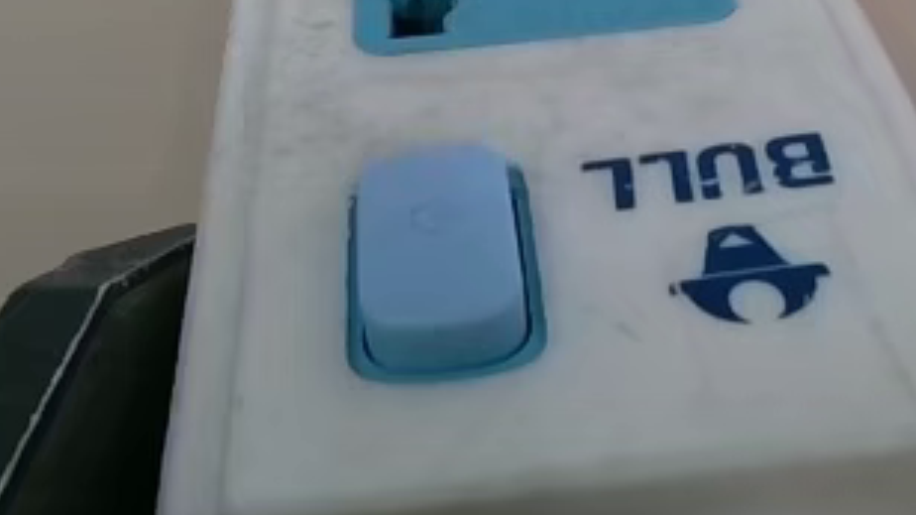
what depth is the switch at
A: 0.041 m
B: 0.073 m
B: 0.073 m

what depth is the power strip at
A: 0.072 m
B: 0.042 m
A: 0.072 m

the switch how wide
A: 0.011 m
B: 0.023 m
A: 0.011 m

